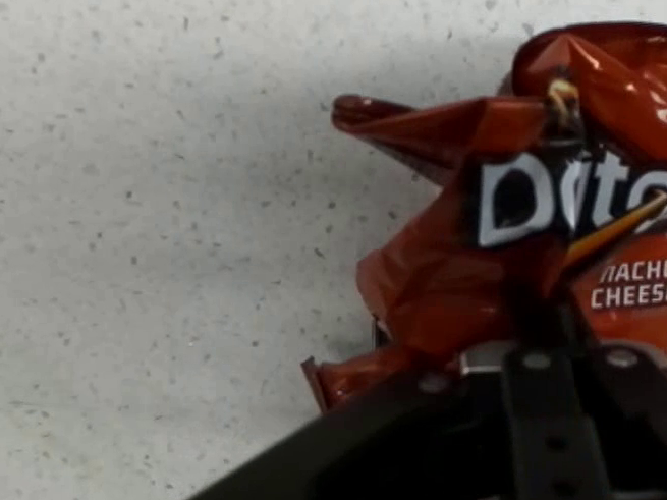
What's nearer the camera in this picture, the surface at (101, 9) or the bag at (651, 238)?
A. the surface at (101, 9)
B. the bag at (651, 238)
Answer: B
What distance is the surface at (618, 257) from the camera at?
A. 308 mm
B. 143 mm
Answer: B
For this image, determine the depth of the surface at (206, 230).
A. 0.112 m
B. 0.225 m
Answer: B
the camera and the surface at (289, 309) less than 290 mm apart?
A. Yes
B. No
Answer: A
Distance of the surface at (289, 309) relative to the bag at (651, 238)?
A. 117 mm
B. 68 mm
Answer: A
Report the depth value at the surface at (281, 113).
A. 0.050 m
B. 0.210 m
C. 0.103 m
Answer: B
